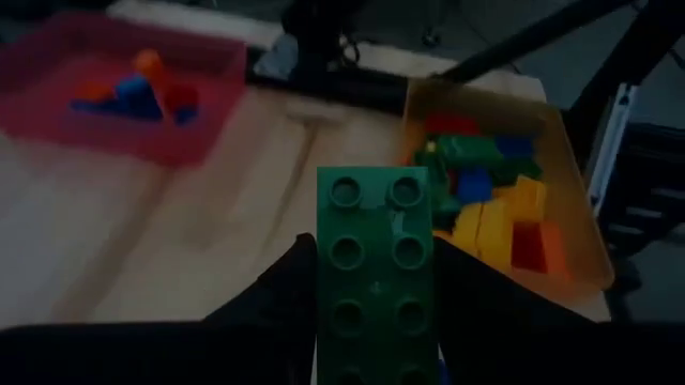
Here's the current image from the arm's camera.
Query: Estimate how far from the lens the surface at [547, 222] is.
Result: Approx. 346 millimeters
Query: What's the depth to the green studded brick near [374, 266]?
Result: Approx. 91 millimeters
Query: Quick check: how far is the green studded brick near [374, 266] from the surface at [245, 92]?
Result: Approx. 450 millimeters
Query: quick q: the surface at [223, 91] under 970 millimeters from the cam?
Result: Yes
